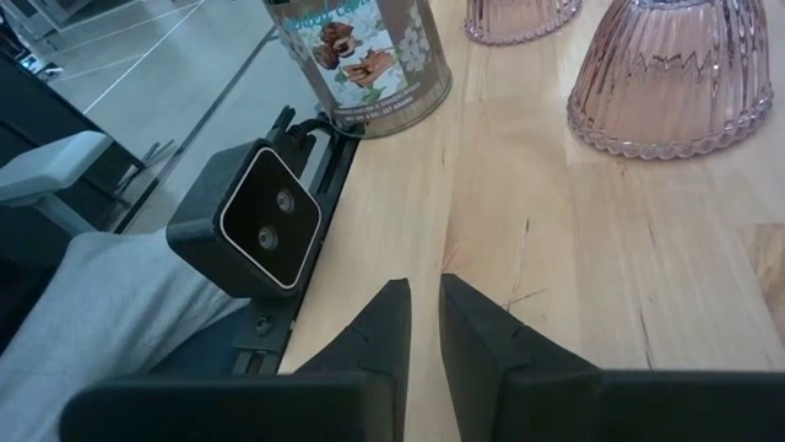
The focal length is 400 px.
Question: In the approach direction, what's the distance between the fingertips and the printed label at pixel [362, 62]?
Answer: About 4.2 inches.

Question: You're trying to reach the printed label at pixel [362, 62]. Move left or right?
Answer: Left.

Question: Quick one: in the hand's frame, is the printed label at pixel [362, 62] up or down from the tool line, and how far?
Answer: 2.4 inches up.

